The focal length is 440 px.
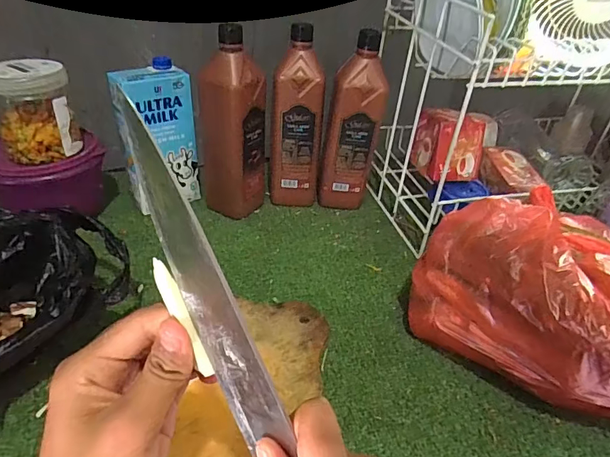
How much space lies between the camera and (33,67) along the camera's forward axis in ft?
1.717

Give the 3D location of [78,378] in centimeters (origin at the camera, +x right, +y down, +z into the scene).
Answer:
(-10.4, 6.9, 20.4)

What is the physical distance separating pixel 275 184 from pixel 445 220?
1.006 ft

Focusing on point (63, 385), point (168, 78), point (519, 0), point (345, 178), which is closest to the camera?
point (63, 385)

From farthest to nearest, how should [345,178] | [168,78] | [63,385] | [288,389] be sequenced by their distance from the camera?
[345,178] → [168,78] → [288,389] → [63,385]

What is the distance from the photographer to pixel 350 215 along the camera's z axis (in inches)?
28.25

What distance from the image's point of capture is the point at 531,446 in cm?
42.3

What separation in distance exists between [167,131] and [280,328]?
33.0cm

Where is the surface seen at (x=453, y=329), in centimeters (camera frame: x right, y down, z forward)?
(15.2, 10.3, 45.2)

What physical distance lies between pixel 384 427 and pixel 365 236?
30.9cm

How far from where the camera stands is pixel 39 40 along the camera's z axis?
1.135 m

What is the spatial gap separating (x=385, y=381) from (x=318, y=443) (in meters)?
0.294

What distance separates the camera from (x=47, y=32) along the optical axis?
1.137 metres

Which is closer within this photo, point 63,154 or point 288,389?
point 288,389

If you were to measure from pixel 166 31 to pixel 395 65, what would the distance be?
82.2 centimetres

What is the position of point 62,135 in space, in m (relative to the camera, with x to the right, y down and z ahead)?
(-0.301, -0.116, 0.550)

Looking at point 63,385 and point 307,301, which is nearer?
point 63,385

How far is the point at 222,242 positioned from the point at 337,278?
168mm

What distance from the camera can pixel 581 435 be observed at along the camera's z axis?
434mm

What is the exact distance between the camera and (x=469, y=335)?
0.446 meters

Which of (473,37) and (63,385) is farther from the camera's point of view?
(473,37)

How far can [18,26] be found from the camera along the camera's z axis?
1.097 m

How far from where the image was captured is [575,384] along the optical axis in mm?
386
